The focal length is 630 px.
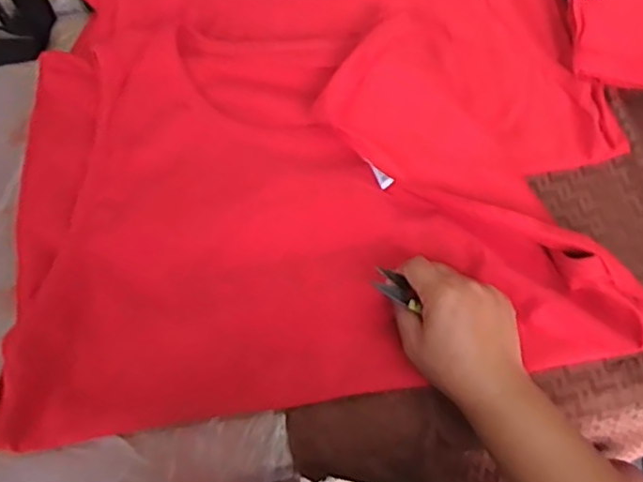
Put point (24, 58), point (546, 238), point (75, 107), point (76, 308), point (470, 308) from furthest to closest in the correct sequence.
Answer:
point (24, 58), point (75, 107), point (76, 308), point (546, 238), point (470, 308)

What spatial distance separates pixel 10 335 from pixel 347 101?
31.8 centimetres

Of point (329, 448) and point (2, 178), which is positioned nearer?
point (329, 448)

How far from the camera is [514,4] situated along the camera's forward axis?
1.992 ft

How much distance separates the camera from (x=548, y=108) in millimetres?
548

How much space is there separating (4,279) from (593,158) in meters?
0.504

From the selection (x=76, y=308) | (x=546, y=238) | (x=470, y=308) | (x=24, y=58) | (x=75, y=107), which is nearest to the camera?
(x=470, y=308)

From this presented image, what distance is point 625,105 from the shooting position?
55.1cm

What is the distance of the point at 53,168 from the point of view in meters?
0.571

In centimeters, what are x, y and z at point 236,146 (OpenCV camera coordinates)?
(-7.4, -8.6, 58.4)

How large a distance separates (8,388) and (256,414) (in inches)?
7.08

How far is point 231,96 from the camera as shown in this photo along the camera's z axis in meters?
0.605

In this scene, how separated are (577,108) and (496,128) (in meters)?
0.077

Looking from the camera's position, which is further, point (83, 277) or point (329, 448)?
point (83, 277)

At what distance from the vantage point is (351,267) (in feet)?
1.666

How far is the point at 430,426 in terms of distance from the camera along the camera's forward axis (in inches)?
17.63

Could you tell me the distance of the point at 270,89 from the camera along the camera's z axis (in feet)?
1.948

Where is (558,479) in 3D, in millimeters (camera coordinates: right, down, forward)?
(142, 143, 367)

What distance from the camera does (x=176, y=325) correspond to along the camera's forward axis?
0.515m

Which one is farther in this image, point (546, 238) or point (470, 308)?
point (546, 238)

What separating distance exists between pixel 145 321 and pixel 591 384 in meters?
0.343

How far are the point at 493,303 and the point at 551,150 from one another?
0.600 feet

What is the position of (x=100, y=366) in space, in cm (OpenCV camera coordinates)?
(-15.8, 9.1, 50.5)
